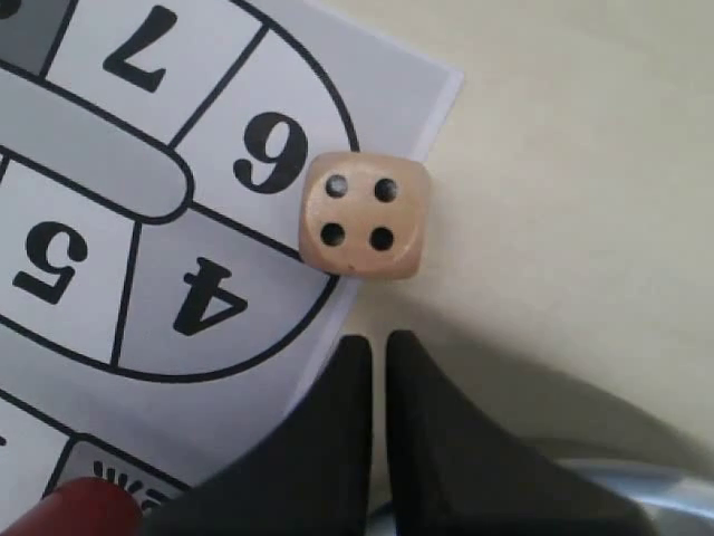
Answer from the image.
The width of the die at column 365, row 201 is 0.029 m.
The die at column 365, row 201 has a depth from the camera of 0.127 m.
